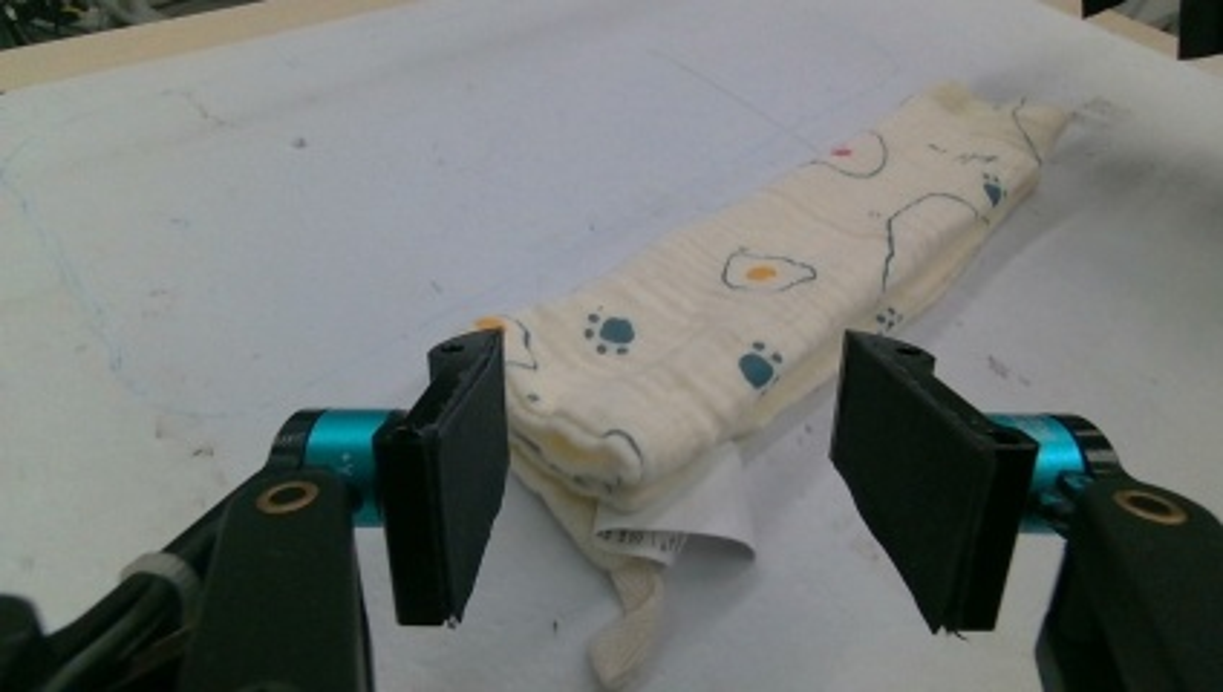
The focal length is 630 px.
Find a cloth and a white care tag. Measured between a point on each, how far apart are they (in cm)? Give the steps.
Cloth: at (659, 361), depth ≈ 17.0 cm
White care tag: at (702, 511), depth ≈ 16.1 cm
Offset across the image ≈ 4.0 cm
Depth offset = 17.0 - 16.1 = 0.9 cm
Straight-line distance = √(offset across the image² + depth offset²) = √(4.0² + 0.9²) = 4.1 cm
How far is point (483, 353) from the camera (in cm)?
9.4
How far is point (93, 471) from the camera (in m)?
0.162
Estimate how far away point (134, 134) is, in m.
0.250
